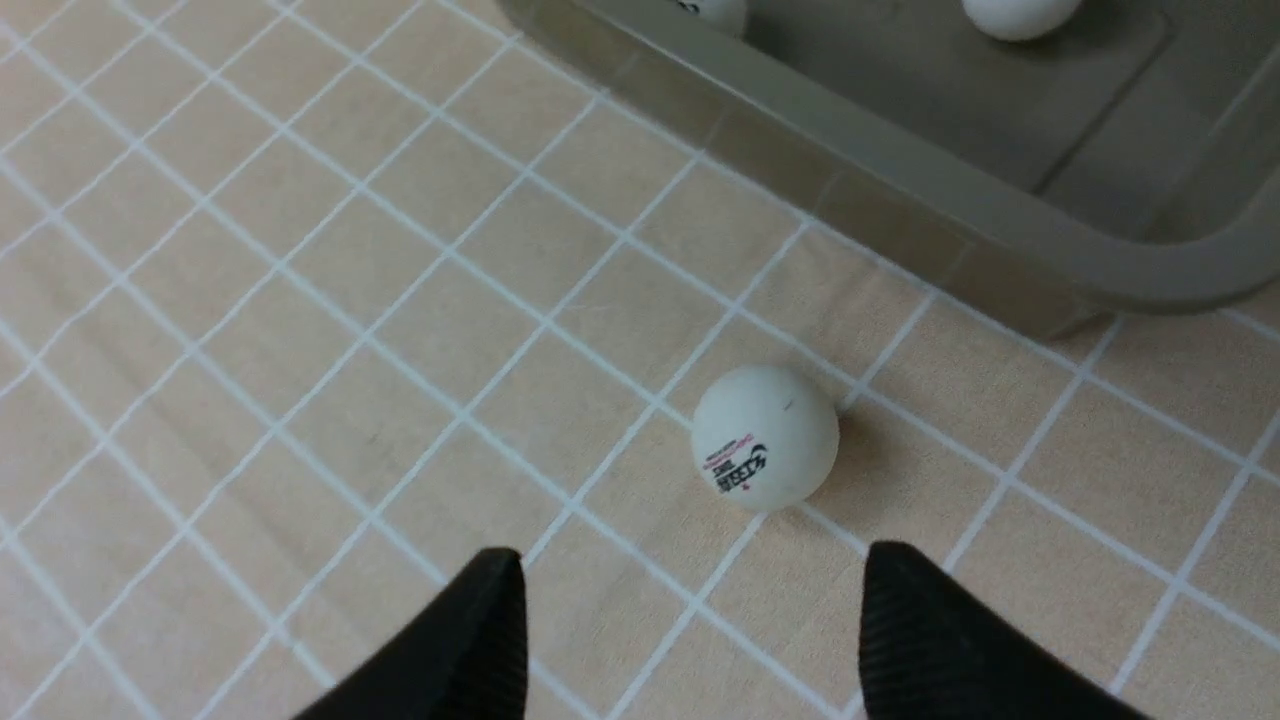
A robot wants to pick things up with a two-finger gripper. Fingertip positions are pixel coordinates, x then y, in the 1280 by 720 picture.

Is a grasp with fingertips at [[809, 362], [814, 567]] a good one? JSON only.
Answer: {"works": true}

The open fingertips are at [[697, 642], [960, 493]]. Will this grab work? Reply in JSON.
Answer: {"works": false, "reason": "misses"}

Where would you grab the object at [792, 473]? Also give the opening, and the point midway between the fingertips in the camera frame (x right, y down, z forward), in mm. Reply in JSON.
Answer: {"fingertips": [[660, 469], [874, 445]], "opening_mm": 61, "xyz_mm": [31, 23, 260]}

